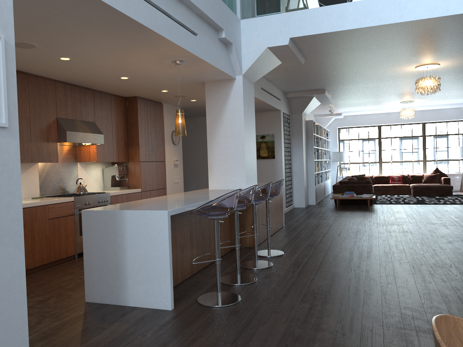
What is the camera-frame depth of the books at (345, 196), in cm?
1061.4
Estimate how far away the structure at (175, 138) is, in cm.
833.1
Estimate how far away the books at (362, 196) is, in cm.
1046.9
